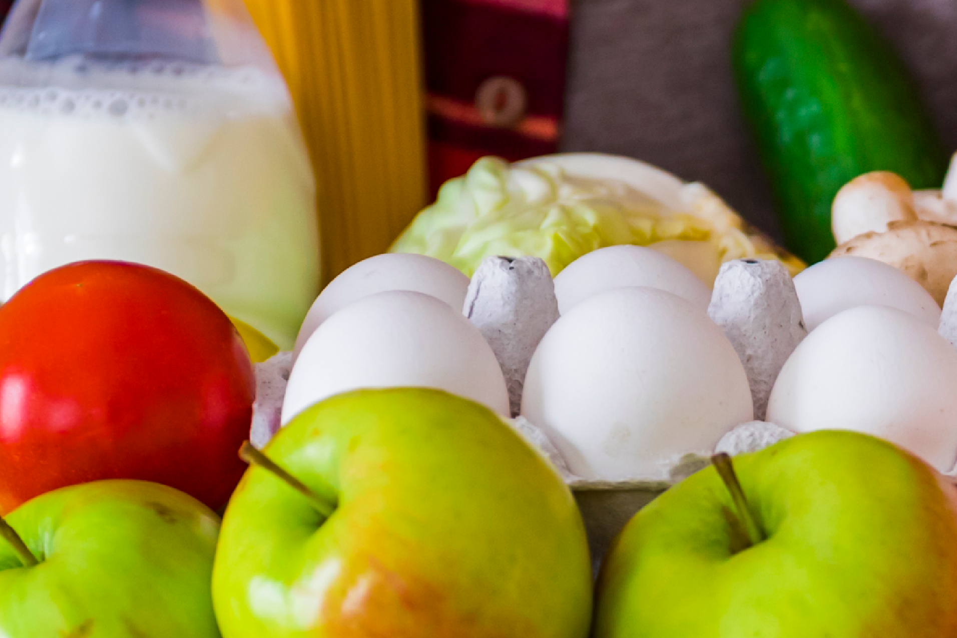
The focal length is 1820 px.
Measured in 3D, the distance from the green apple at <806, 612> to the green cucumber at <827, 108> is 28.6 centimeters.
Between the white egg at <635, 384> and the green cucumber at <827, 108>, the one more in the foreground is the white egg.
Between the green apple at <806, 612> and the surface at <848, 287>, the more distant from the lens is the surface at <848, 287>.
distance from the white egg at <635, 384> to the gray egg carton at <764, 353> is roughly 3.8 centimeters
